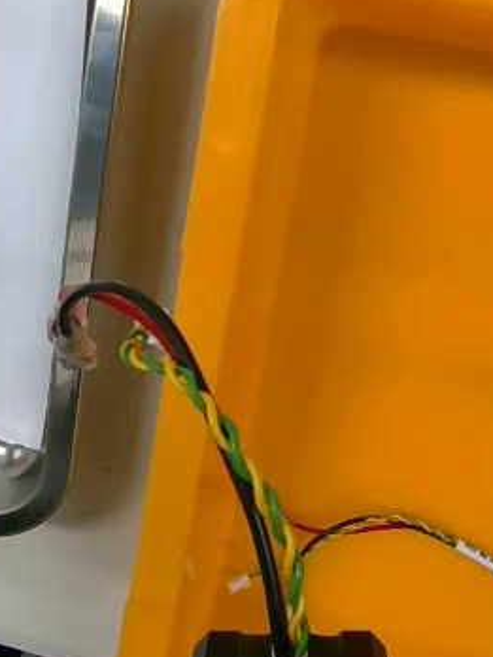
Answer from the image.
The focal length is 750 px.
- closer one (the point at [388, 23], the point at [424, 563]): point at [388, 23]
- distance from the point at [335, 401] to the point at [448, 654] (centimetres): 11.6
- line length the point at [424, 563] to the point at [335, 191] (centimetres): 14.8
- distance from camera to the point at [340, 514] (centimetres): 29.2
- Distance (the point at [33, 384], the point at [388, 23]) (centimetres): 19.2
- lens-to-point at [448, 654] distance (centimetres): 30.0
